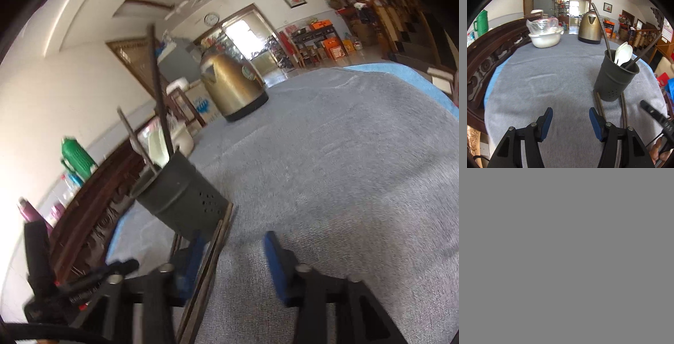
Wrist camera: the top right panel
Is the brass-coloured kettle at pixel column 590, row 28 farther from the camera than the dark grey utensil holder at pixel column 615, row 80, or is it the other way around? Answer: The more distant is the brass-coloured kettle.
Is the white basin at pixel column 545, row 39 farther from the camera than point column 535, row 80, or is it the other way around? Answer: The more distant is the white basin at pixel column 545, row 39.
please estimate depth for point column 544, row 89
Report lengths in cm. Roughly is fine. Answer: 20 cm from the camera.
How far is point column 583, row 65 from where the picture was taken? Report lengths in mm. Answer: Somewhere near 268 mm.
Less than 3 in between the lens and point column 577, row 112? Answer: no
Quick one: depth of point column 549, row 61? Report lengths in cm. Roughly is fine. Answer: Estimated at 28 cm.
